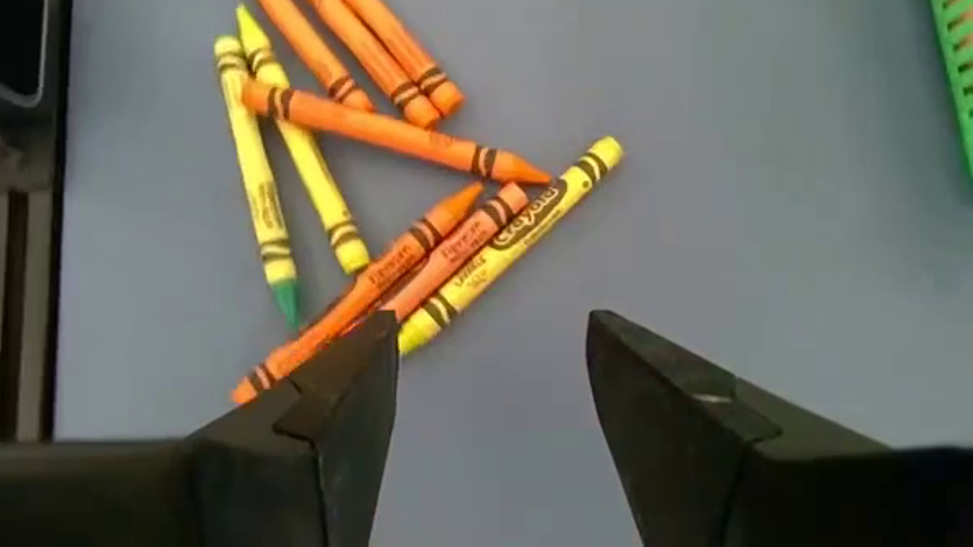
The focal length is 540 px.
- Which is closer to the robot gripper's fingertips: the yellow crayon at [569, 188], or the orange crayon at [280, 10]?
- the yellow crayon
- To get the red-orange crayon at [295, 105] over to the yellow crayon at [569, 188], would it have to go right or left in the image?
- right
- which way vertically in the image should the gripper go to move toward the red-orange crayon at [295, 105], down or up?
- up
